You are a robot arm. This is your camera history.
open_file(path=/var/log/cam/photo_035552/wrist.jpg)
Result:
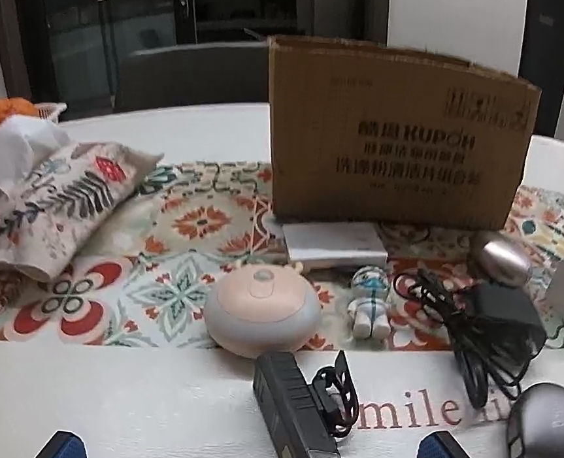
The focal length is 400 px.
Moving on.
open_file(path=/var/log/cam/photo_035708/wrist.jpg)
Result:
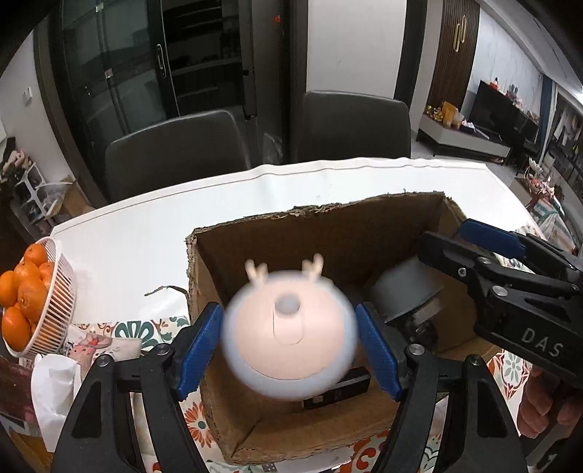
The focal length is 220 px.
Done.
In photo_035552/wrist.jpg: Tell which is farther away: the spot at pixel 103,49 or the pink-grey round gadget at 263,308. The spot at pixel 103,49
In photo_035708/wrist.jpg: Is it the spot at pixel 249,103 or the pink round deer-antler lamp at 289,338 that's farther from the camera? The spot at pixel 249,103
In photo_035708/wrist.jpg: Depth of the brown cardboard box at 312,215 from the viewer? 0.159 meters
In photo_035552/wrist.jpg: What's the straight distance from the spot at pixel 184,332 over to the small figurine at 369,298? 0.119 meters
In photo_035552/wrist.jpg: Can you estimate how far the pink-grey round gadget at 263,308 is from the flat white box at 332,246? 0.097 meters
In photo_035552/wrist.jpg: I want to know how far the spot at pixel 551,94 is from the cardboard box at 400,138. 3.206 meters
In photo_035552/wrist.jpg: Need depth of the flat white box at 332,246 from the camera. 0.298 meters
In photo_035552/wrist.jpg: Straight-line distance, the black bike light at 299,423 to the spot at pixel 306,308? 0.075 meters
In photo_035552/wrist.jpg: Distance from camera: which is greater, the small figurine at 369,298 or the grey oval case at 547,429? The small figurine
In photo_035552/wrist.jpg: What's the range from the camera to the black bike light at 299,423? 0.161 meters
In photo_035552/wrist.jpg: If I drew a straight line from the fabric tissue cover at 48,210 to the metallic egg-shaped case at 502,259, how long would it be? 0.358 meters
